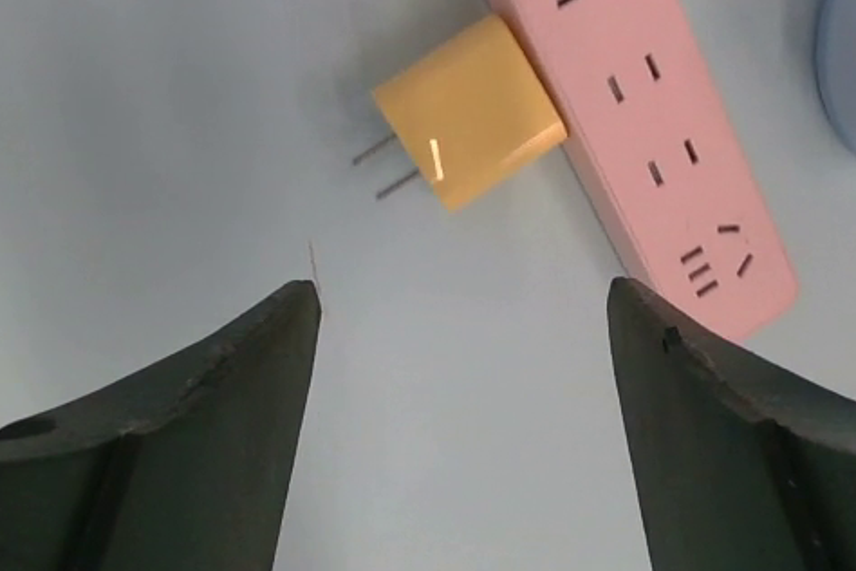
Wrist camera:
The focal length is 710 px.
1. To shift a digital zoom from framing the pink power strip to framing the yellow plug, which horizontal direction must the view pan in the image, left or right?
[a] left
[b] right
[a]
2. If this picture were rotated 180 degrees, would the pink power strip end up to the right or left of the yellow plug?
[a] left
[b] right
[a]
